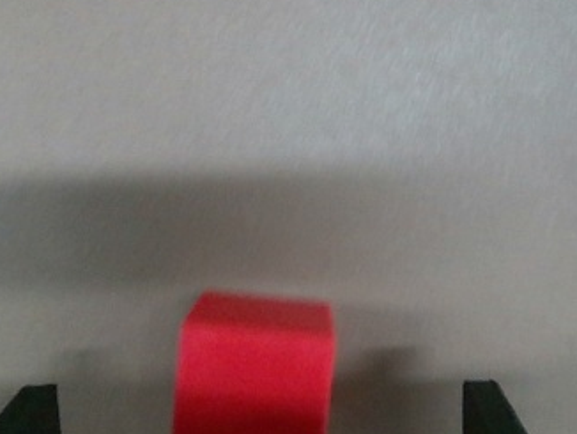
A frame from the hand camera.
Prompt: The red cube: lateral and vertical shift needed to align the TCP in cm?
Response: left 0.1 cm and up 0.7 cm

